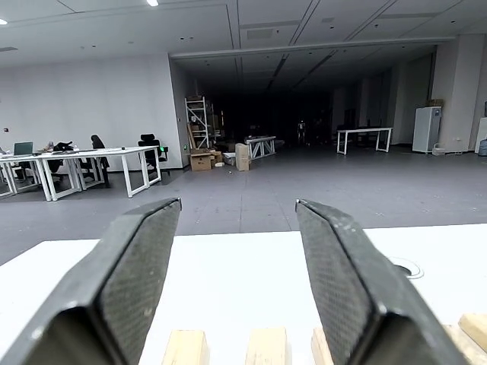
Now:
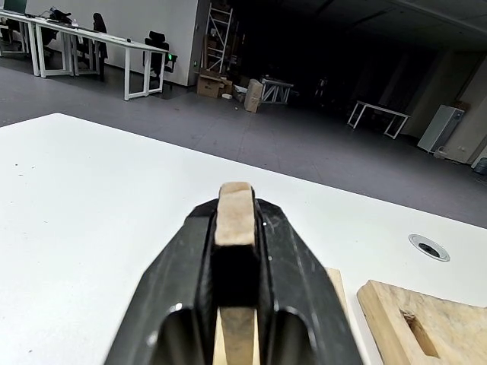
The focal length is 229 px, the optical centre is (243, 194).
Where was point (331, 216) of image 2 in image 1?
[294, 265]
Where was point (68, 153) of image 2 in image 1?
[44, 279]
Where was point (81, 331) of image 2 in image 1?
out of view
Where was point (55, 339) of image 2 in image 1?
out of view
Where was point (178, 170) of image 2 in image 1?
hidden
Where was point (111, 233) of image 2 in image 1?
hidden
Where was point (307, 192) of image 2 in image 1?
[272, 245]
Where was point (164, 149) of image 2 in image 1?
hidden
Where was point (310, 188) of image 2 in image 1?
[275, 241]
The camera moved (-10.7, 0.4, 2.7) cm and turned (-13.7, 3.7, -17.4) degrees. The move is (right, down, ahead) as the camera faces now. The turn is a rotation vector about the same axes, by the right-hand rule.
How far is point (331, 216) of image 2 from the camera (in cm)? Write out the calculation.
Same point in image 1: (294, 265)
Lens distortion: small
Without the rotation = (294, 265) rotated by (13.7, -3.7, 17.4) degrees = (263, 217)
Parallax in x = 263 − 331 = -68 px
Pixels from centre = 263 − 243 = 20 px
Depth = (focal length × move right − pixels from centre × move ahead) ÷ parallax = (229 × (-10.7) − 20 × 2.7) ÷ (-68) = (-2450.3 − 54) ÷ (-68) = -2504.3 ÷ (-68) = 36.8 cm
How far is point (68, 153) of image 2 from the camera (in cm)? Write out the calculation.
Same point in image 1: (44, 279)
Lens distortion: small
Without the rotation = (44, 279) rotated by (13.7, -3.7, 17.4) degrees = (14, 159)
Parallax in x = 14 − 68 = -54 px
Pixels from centre = 14 − 243 = -229 px
Depth = (focal length × move right − pixels from centre × move ahead) ÷ parallax = (229 × (-10.7) − (-229) × 2.7) ÷ (-54) = (-2450.3 − (-618.3)) ÷ (-54) = -1832 ÷ (-54) = 33.9 cm
